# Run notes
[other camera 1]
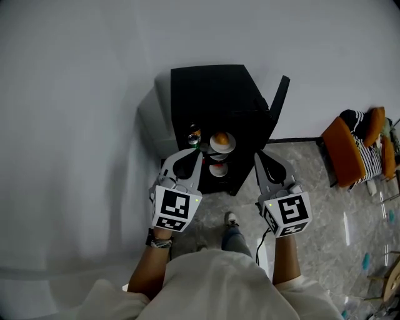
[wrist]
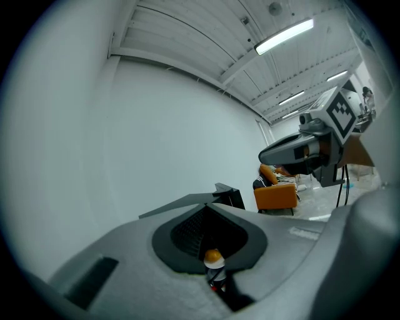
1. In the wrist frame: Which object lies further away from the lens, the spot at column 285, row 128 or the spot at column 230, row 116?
spot at column 285, row 128
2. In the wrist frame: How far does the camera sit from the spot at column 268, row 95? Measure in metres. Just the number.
2.46
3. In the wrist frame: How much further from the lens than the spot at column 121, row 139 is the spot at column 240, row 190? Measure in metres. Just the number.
0.69
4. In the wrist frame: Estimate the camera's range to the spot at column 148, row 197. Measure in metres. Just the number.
0.56
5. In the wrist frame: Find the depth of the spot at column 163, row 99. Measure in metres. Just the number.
0.90
